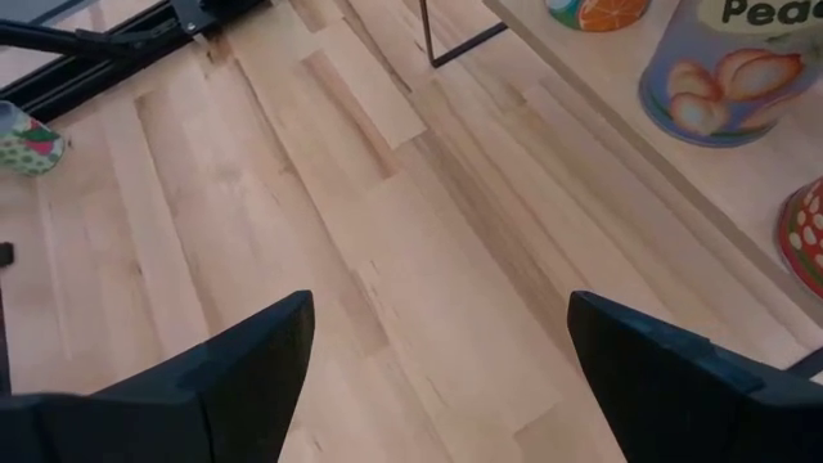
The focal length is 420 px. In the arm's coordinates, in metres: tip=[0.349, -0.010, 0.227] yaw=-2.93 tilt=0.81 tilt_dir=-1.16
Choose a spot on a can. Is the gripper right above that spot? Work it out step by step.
Can: at (733, 68)
Where the gripper would land: (485, 385)
Error right in the picture ~ 0.113 m
Error up in the picture ~ 0.102 m
Picture right, in the arm's axes = (cos(yaw), sin(yaw)) = (cos(-2.93), sin(-2.93)) = (-0.978, -0.210)
Picture up, in the arm's axes = (-sin(yaw), cos(yaw)) = (0.210, -0.978)
Move = error right * picture right + error up * picture up = 0.113 * (-0.978, -0.210) + 0.102 * (0.210, -0.978) = (-0.089, -0.123) m
Target = tip + move = (0.349, -0.010) + (-0.089, -0.123) = (0.260, -0.133) m
Distance to move = sqrt((-0.089)**2 + (-0.123)**2) = 0.152 m
Lined up (within 0.02 m)? 0.152 >= 0.02, so no
